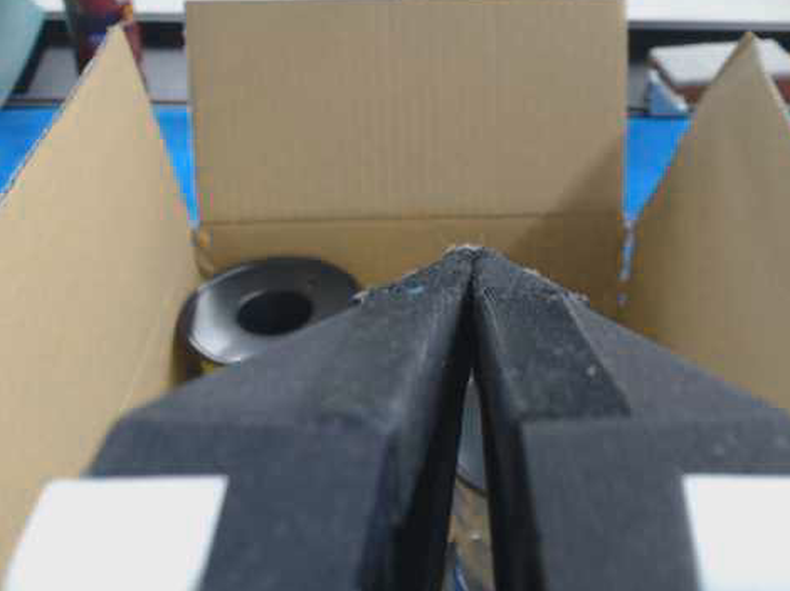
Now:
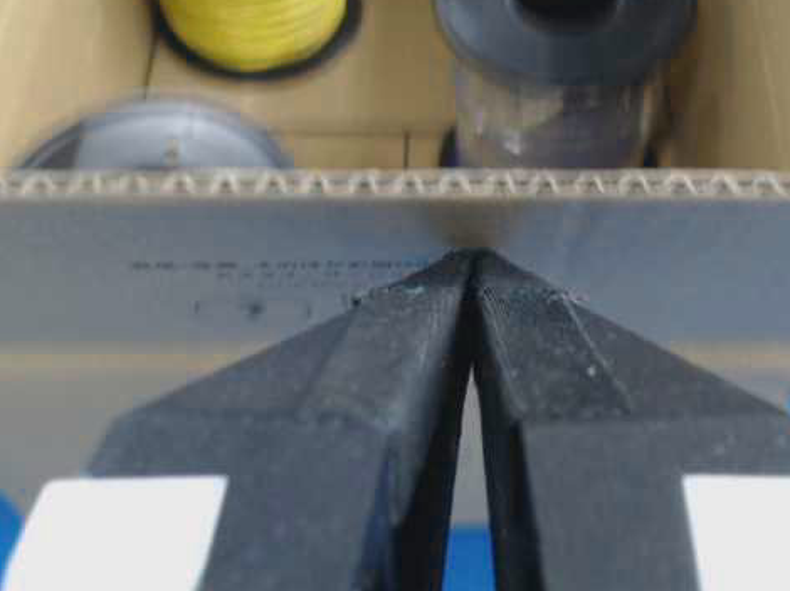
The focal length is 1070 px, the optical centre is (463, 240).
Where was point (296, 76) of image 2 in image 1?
hidden
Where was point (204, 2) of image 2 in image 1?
hidden
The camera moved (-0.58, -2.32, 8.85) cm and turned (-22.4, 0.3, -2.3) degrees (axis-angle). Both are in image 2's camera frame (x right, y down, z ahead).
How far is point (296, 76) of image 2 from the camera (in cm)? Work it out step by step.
Same point in image 1: hidden, so can't triangulate
Depth by eye ≈ 40.9 cm
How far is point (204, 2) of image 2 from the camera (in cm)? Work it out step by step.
Same point in image 1: hidden, so can't triangulate
Depth by eye ≈ 38.1 cm
